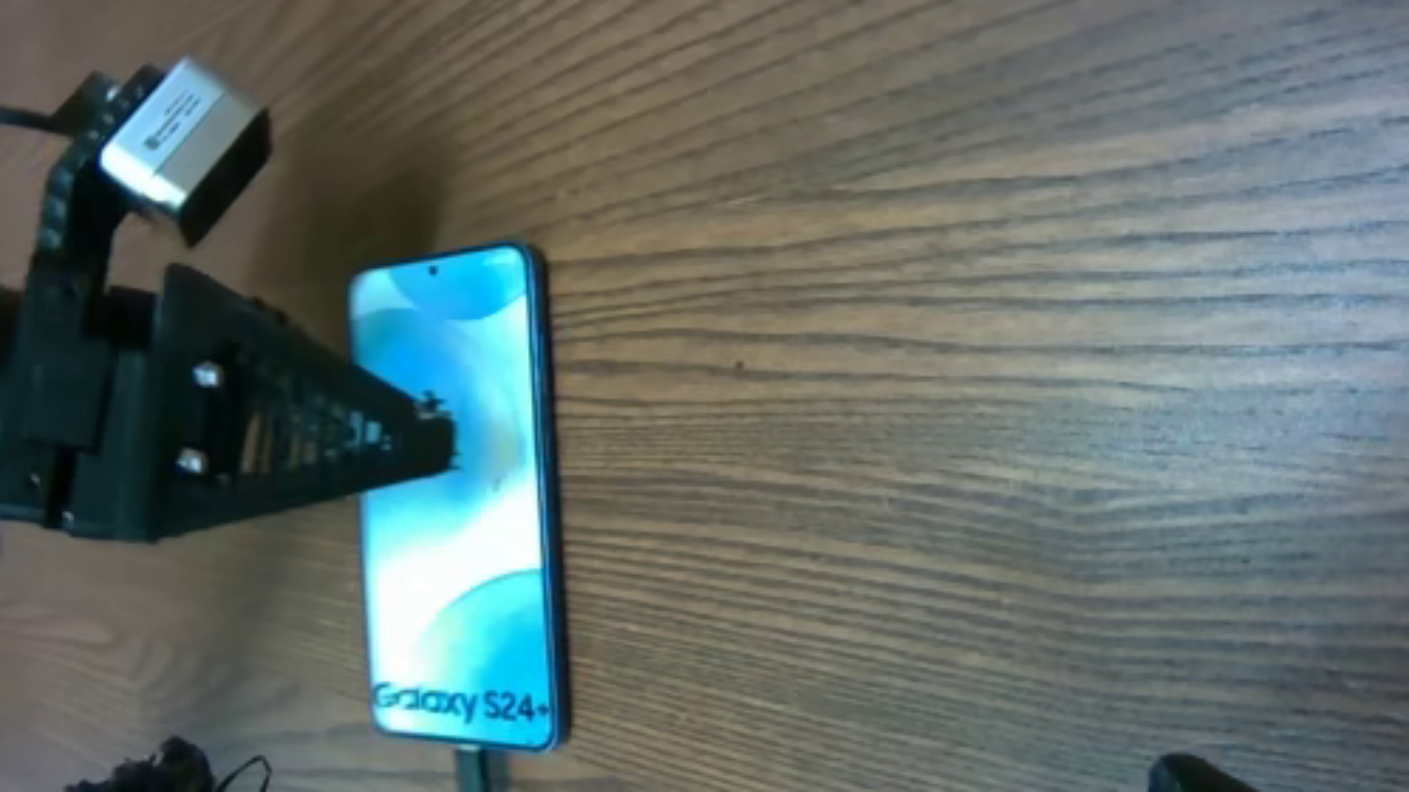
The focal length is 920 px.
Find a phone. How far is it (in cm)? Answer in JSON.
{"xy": [445, 312], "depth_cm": 29.6}
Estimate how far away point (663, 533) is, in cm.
26.1
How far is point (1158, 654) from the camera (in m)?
0.186
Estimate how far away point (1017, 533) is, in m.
0.202
